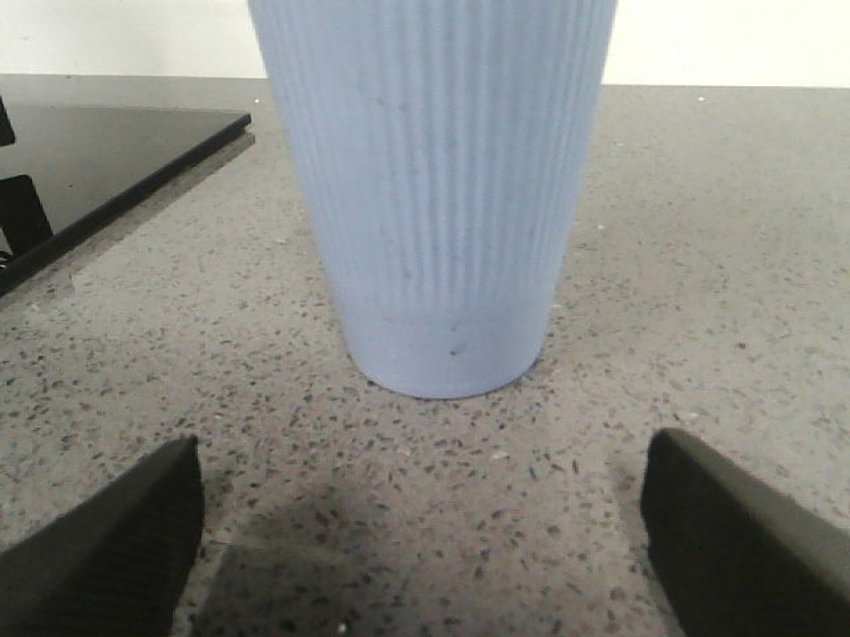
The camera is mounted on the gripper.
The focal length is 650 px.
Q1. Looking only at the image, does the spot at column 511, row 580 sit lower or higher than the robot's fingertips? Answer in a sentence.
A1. In the image, the spot at column 511, row 580 appears lower than the robot's fingertips.

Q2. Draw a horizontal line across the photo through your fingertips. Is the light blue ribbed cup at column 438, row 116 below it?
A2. No.

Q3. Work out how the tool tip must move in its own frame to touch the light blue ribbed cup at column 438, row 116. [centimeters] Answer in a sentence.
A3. The fingertips need to go 0.1 cm right, 6.2 cm up and 1.9 cm forward.

